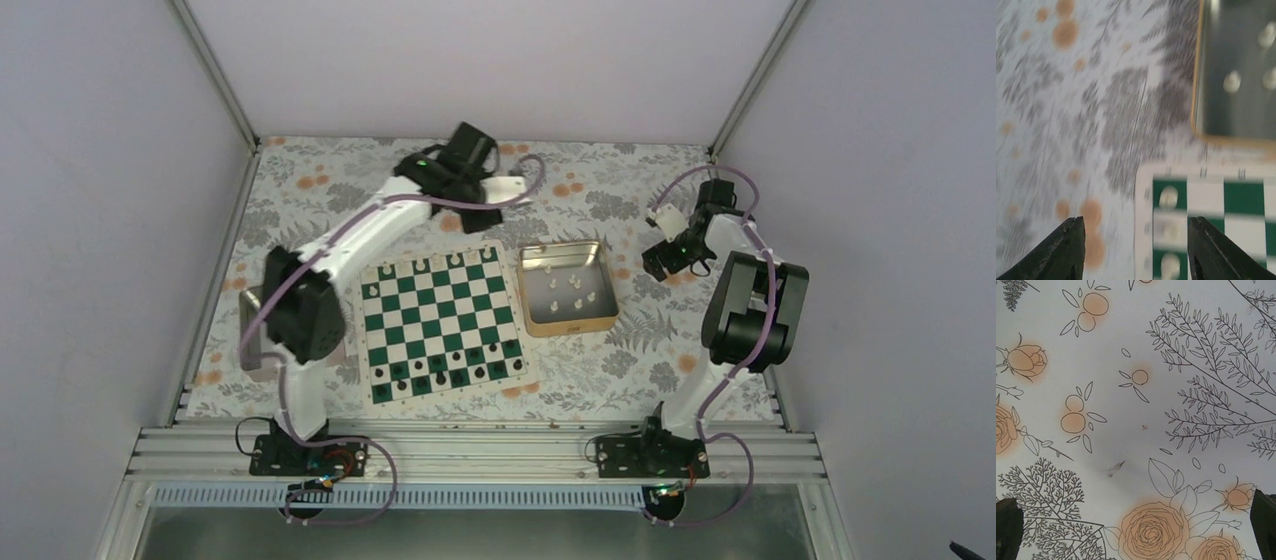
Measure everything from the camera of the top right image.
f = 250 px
1. The gripper needs to line up with the tin at (1198, 88); what side-to-side move does that take?
right: 69 millimeters
2. The gripper needs to line up with the board at (1244, 199); what side-to-side move does that take?
right: 109 millimeters
3. would 60 millimeters of forward travel leave the gripper short of the board at (1244, 199)
Return a boolean.
true
4. would 360 millimeters of forward travel leave the gripper short of the tin at (1198, 88)
Return a boolean.
false
